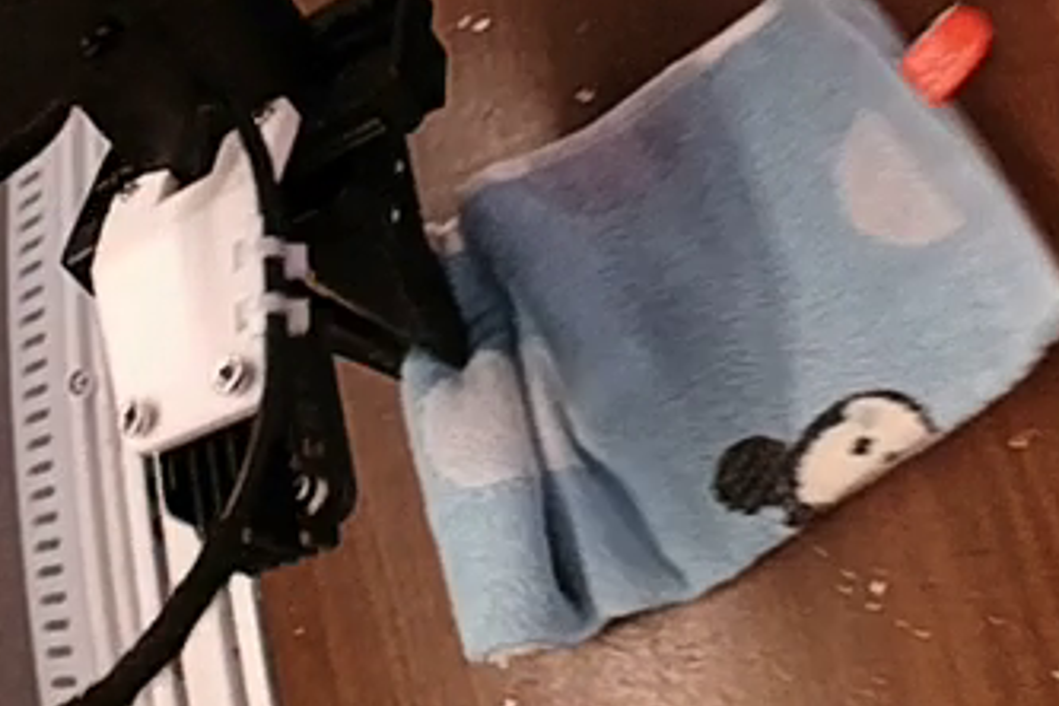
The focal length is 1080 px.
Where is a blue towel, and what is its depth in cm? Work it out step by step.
Position in the image: (755, 284)
Opposite edges: (427, 496), (969, 133)
Span in the image = √((969 - 427)² + (496 - 133)²) = 652 px
True span ≈ 17.5 cm
Depth = focal length · true span / span in the image = 1080 · 17.5 / 652 = 29.0 cm
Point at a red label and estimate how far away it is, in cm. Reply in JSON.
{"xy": [939, 62], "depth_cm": 27.3}
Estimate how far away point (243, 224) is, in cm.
20.2
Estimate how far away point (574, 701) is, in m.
0.287
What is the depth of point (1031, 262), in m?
0.248
